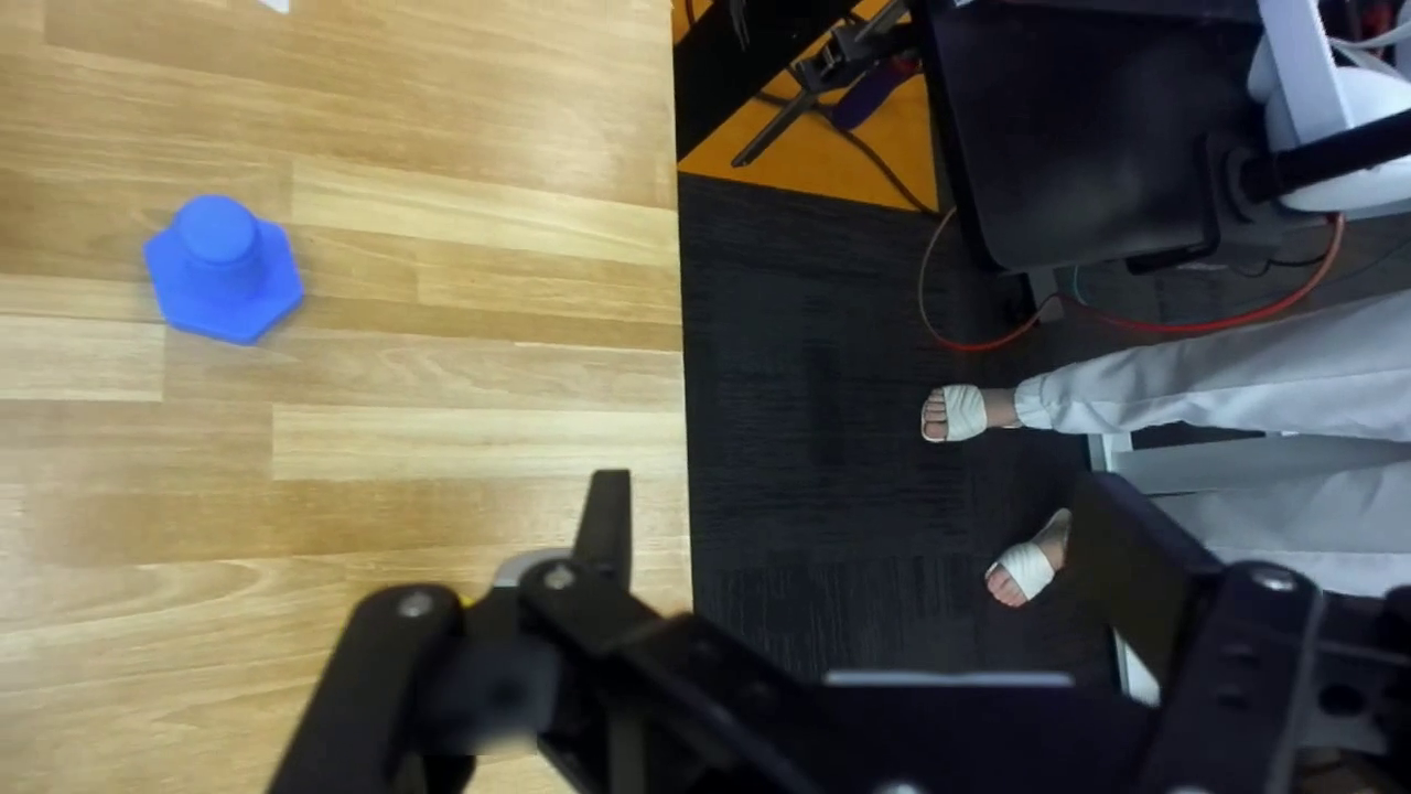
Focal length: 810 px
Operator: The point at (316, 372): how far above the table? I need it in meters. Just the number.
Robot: 0.000
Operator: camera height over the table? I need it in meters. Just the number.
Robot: 0.321
